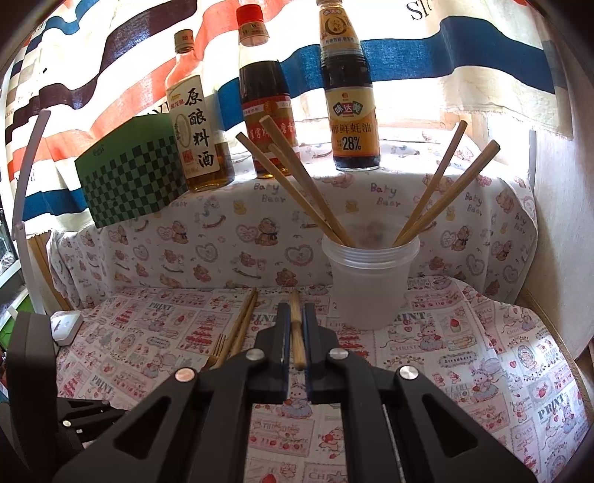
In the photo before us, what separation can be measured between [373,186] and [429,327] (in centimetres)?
16.8

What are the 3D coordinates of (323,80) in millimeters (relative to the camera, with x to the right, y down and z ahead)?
(33, -197, 207)

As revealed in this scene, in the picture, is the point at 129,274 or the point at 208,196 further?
the point at 129,274

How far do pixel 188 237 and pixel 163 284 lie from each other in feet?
0.422

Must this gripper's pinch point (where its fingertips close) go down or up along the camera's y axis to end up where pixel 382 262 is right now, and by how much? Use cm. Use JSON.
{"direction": "up", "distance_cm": 2.7}

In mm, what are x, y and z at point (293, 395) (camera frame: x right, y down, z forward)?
(-2, 129, 173)

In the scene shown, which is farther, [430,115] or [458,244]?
[430,115]

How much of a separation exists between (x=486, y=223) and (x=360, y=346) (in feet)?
0.738

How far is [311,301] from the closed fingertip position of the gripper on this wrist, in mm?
159

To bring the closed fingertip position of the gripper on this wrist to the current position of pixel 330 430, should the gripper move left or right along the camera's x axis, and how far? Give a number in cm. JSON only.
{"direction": "right", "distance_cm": 2.7}

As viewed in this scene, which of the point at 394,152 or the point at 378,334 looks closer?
the point at 378,334

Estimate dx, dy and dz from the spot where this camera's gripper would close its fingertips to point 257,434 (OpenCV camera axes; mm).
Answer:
(-32, 115, 12)

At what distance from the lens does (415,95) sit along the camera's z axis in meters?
0.227

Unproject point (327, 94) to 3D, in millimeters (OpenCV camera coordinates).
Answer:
(37, -178, 213)

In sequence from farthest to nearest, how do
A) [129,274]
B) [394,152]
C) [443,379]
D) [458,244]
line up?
[129,274]
[394,152]
[458,244]
[443,379]

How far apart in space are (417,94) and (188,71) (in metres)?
0.311

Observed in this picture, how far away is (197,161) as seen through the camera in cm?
26.8

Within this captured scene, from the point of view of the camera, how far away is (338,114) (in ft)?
0.711

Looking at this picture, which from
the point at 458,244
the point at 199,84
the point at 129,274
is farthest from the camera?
the point at 129,274

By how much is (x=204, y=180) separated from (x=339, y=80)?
8.42 inches

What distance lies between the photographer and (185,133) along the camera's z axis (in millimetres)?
247

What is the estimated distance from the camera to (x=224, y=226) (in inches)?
11.13

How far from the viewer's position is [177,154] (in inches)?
11.12

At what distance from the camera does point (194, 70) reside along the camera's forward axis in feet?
0.674

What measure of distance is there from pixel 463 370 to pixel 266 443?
0.619 feet

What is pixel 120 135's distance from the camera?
198 millimetres

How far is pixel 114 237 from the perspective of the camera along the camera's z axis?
312 mm
